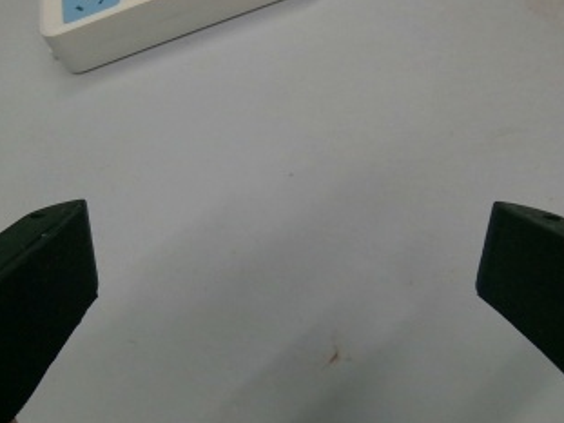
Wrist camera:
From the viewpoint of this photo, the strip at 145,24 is 21.8 cm away.
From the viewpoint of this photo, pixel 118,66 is 22.9 cm away.
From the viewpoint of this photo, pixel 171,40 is 23.3 cm away.
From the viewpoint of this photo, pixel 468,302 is 14.3 cm away.
